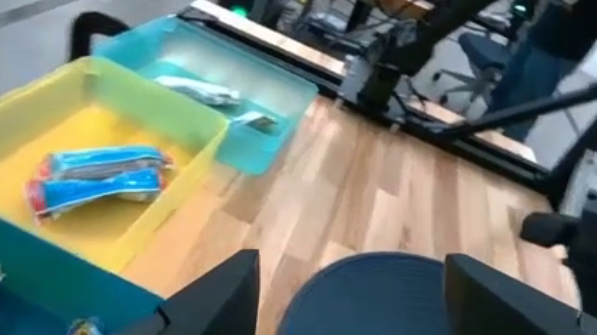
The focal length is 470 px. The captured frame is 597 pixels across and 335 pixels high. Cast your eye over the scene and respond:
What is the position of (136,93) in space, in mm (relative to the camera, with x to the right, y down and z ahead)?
(-192, -87, 567)

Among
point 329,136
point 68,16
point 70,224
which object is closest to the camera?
point 70,224

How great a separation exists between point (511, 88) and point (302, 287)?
5.422 ft

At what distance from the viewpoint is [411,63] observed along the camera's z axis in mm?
760

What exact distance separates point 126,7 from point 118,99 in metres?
2.309

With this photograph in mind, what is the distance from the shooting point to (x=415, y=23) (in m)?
0.714

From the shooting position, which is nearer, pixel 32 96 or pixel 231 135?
pixel 32 96

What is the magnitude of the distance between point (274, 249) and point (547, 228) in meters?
0.272

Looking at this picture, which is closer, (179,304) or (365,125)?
(179,304)

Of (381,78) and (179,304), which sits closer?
(179,304)

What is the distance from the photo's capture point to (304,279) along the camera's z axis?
19.11 inches

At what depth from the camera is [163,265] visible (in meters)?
0.442

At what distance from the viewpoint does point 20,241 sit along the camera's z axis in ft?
1.154

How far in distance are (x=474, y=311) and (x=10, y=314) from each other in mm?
382

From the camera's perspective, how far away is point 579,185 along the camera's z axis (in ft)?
2.458

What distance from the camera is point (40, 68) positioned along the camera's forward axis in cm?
195.8

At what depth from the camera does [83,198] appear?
0.447 meters

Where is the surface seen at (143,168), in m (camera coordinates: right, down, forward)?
(-0.166, 0.001, 0.507)

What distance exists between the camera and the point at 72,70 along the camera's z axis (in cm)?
53.7

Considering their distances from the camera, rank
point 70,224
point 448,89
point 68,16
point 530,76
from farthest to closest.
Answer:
point 448,89, point 68,16, point 530,76, point 70,224

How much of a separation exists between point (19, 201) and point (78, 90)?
6.38 inches

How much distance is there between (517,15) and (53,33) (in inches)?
77.59

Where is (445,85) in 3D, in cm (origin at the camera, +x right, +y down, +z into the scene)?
(100.8, -56.0, 315.7)
